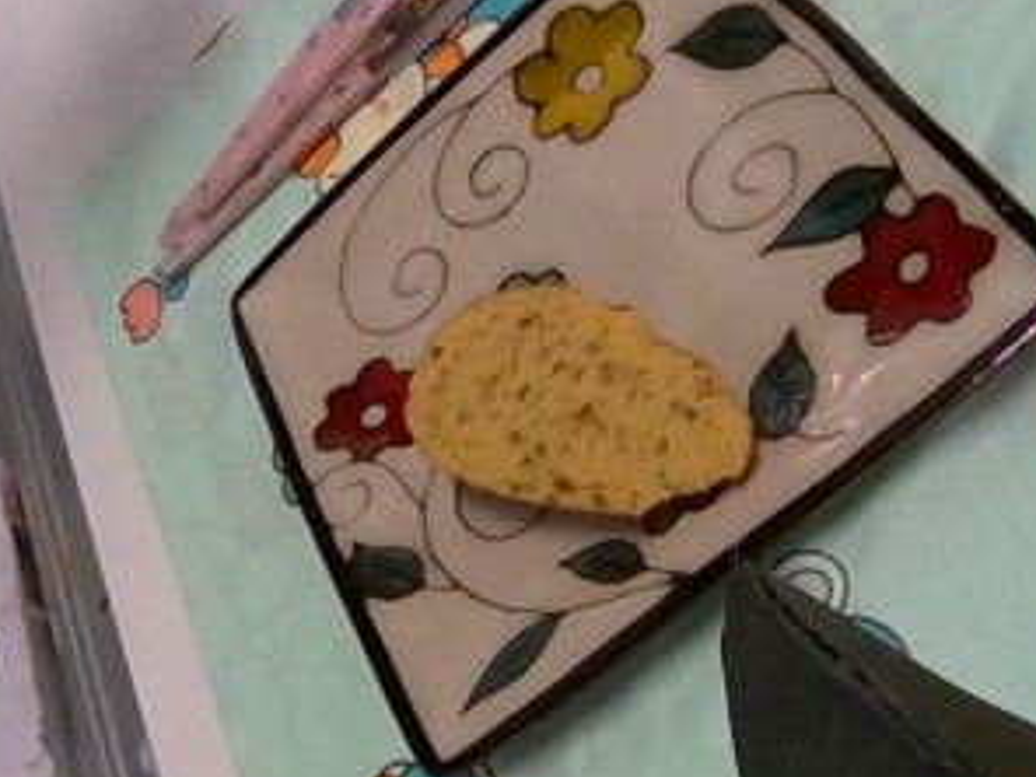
### Could you estimate how far the plate at pixel [834, 187] is from the camera?
36.9 cm.

### Depth of the bread at pixel [582, 404] from the viewer?
37.5 cm.

### Give me the width of the bread at pixel [582, 404], please.
5.9 cm.

### Please compute the straight-line distance between the plate at pixel [834, 187] and the bread at pixel [582, 404].
8.9 cm.

